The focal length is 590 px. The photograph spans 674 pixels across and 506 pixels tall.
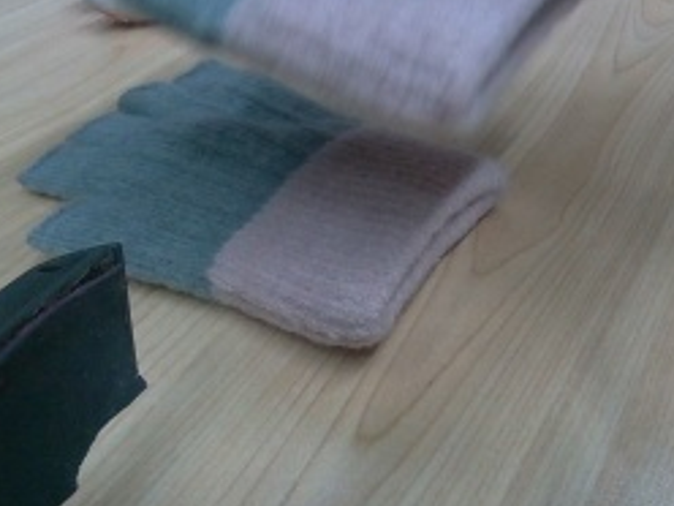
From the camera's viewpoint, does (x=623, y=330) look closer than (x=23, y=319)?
No

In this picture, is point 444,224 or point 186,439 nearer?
point 186,439

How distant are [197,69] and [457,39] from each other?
6.25 inches

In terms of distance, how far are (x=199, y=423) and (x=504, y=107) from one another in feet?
0.528

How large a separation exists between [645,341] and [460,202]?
2.44 inches

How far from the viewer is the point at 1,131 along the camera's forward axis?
0.822 ft

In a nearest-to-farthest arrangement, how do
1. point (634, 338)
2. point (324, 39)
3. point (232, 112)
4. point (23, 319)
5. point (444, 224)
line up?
point (23, 319) → point (324, 39) → point (634, 338) → point (444, 224) → point (232, 112)

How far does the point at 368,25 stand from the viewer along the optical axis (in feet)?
0.403

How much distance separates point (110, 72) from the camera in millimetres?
280

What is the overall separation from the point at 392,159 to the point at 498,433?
9.4 centimetres

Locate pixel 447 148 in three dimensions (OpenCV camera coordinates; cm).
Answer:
(3.6, -3.4, 19.2)

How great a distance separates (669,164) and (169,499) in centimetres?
18.1

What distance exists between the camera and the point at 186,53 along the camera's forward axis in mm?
286

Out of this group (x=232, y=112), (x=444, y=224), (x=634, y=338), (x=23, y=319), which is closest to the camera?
(x=23, y=319)

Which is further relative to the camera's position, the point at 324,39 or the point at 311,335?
the point at 311,335

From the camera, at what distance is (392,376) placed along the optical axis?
0.473 ft

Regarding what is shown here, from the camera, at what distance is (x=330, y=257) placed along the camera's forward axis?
160 mm

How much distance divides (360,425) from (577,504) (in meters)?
0.048

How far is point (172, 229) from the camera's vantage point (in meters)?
0.182

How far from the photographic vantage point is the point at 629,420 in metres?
0.130

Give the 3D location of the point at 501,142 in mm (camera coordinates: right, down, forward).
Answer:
(59, -40, 209)

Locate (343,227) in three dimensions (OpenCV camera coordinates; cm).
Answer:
(0.2, -0.7, 17.0)

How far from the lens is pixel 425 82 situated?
12.2 centimetres
